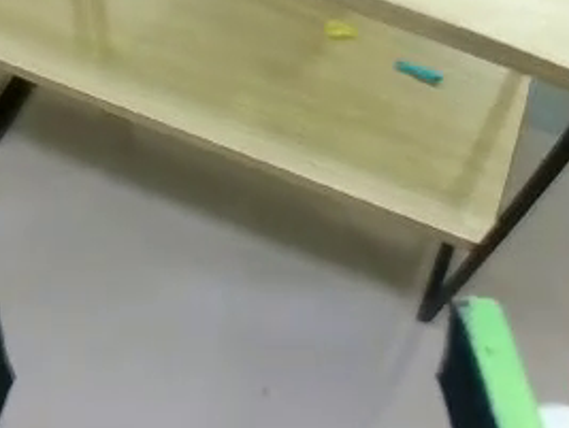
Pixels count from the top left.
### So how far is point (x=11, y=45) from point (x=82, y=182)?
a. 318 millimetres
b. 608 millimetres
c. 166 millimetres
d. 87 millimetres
c

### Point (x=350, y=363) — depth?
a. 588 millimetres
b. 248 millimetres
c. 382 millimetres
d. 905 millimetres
a

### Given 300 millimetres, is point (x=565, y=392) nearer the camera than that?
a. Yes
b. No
b

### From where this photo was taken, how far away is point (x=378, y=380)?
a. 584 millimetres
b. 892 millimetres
a

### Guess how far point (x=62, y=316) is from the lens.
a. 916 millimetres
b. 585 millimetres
b

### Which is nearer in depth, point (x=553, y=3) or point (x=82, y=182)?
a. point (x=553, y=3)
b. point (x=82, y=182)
a

